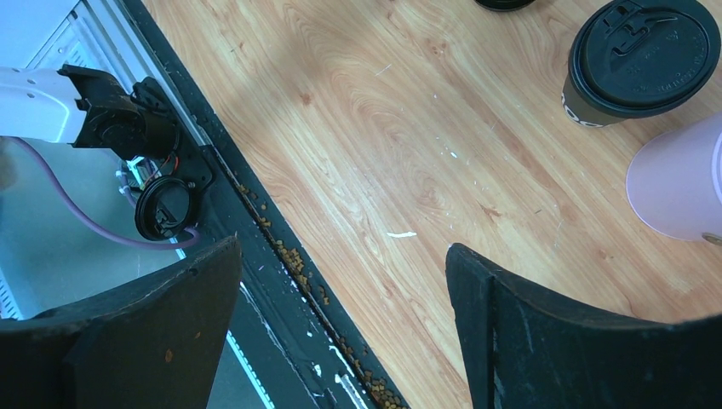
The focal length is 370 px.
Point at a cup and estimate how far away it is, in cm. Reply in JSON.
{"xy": [675, 168], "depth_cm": 27.0}
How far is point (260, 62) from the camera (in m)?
0.490
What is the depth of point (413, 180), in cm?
42.0
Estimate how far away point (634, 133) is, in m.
0.353
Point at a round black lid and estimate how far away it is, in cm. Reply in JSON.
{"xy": [650, 43], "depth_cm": 25.5}
